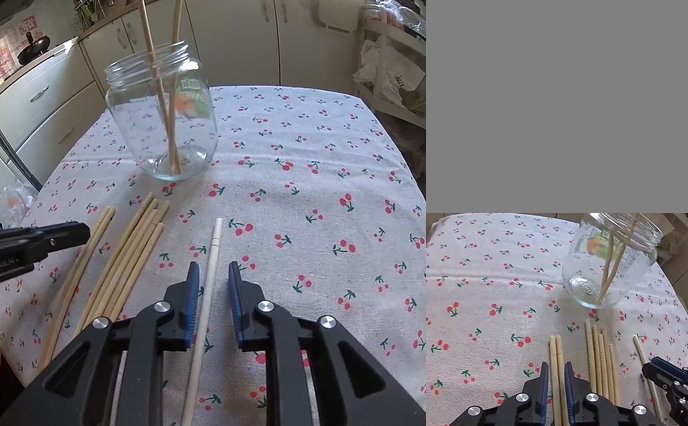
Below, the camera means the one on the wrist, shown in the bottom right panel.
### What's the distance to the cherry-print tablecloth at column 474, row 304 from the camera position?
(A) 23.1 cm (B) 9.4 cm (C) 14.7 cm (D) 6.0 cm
(C) 14.7 cm

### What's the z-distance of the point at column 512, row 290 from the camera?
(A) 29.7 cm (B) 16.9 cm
(B) 16.9 cm

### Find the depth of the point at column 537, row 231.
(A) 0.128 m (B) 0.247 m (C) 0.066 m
(B) 0.247 m

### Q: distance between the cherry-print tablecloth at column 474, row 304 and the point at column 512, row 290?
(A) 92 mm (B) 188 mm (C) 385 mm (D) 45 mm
(D) 45 mm

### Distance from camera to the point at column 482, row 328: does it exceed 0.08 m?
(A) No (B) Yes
(B) Yes

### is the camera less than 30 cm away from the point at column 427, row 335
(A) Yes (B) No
(A) Yes

